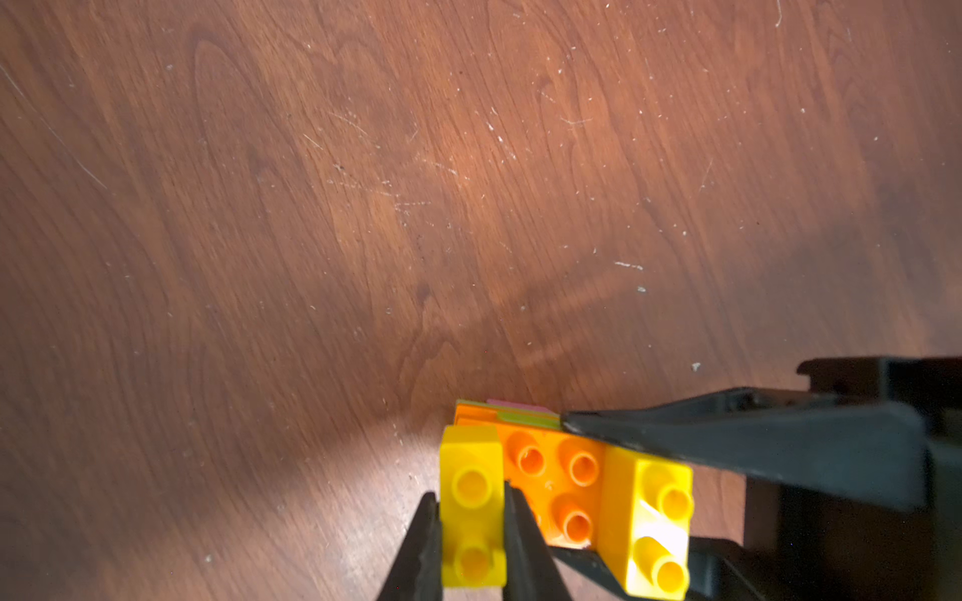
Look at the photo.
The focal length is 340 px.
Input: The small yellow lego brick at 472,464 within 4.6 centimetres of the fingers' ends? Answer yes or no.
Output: Yes
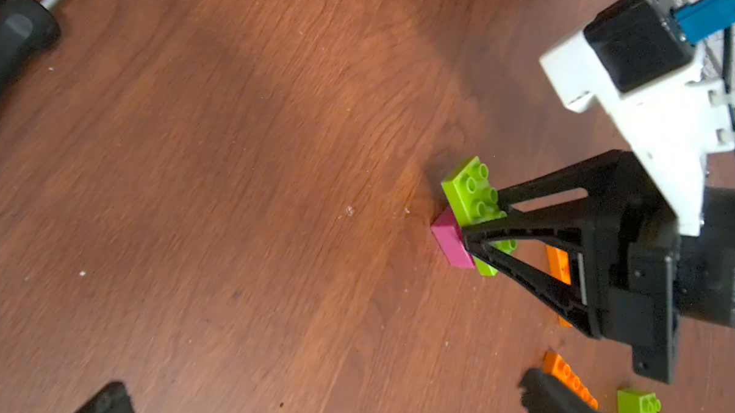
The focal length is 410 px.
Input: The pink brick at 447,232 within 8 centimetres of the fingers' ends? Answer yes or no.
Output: No
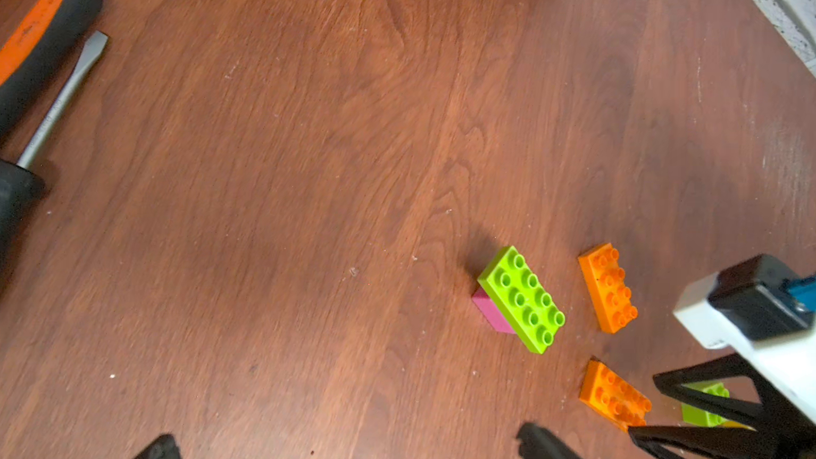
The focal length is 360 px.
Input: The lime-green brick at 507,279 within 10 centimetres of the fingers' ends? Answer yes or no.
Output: No
